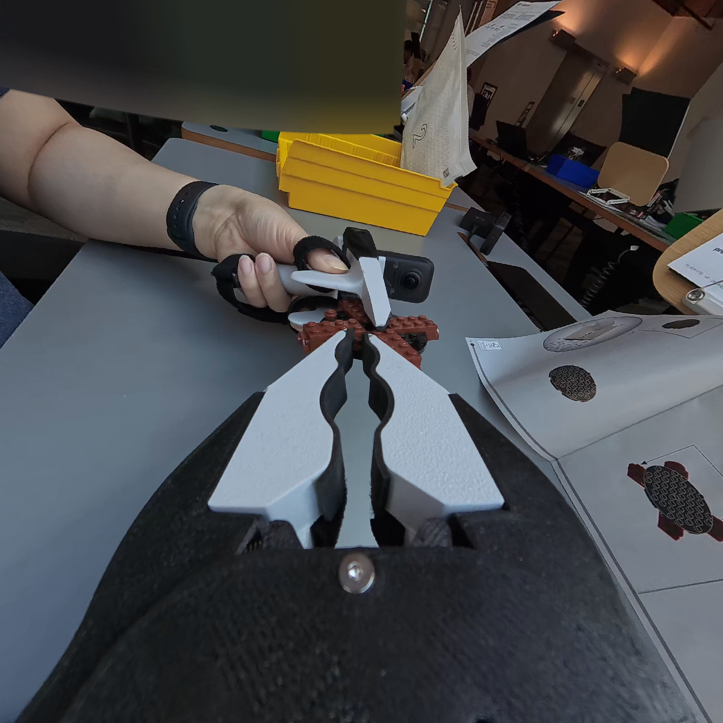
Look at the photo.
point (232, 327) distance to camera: 29.2cm
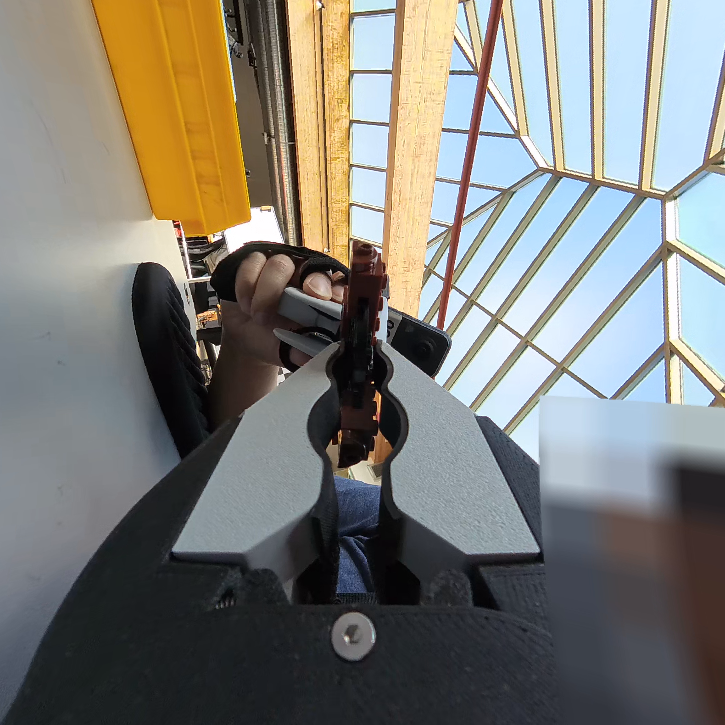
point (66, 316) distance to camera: 14.5cm
